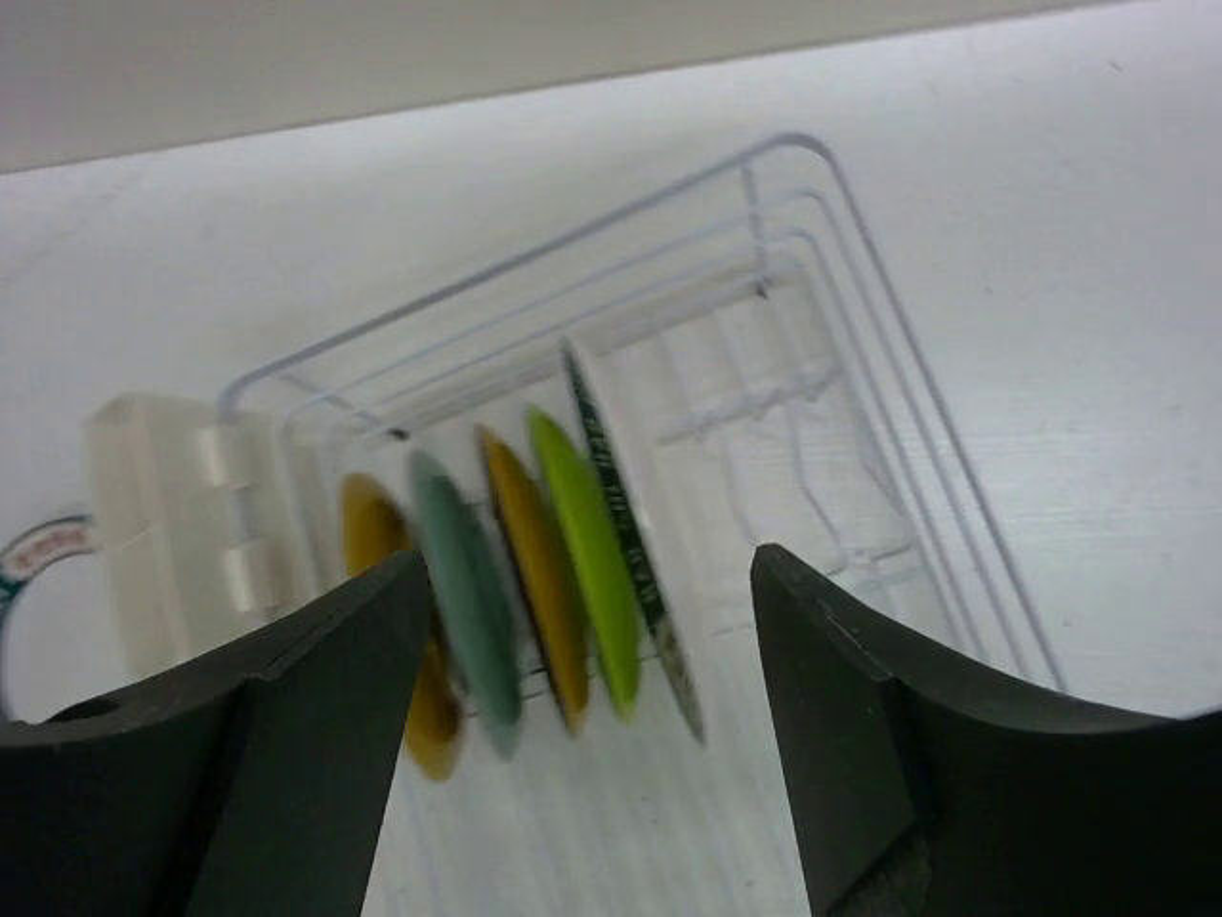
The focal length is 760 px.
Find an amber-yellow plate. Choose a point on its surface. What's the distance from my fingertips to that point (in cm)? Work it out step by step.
Where the fingertips would meet: at (588, 561), depth ≈ 14.9 cm
Amber-yellow plate: at (524, 516), depth ≈ 29.0 cm
Ahead = object depth - fingertip depth = 29.0 - 14.9 = 14.1 cm
Right of the fingertips ≈ -2.9 cm
Down from the fingertips ≈ 0.1 cm
Total distance = √(ahead² + right² + down²) = √(14.1² + (-2.9)² + 0.1²) = 14.4 cm
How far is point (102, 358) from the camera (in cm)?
52.3
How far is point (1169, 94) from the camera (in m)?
0.380
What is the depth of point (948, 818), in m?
0.061
